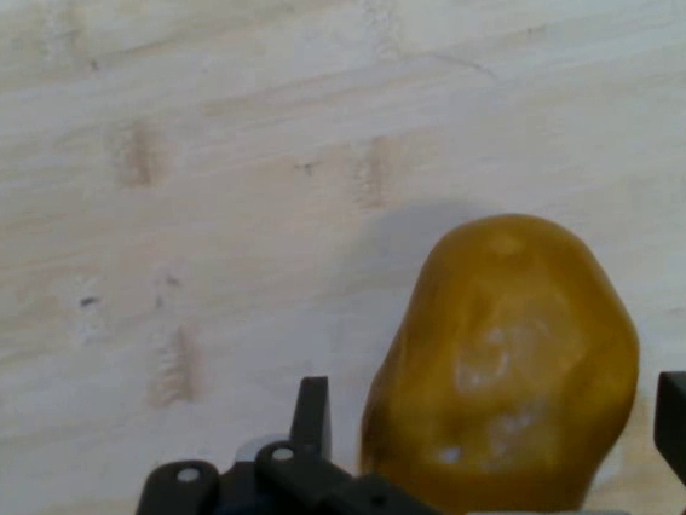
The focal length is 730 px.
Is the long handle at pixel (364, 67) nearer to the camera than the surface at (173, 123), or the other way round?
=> I can't answer that: there isn't a long handle in the photo.
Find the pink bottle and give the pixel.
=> I'd need a view that shows the pink bottle, and this one doesn't.
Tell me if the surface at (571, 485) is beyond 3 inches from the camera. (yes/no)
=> yes
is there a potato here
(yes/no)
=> yes
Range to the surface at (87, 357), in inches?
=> About 9.3 inches from the camera.
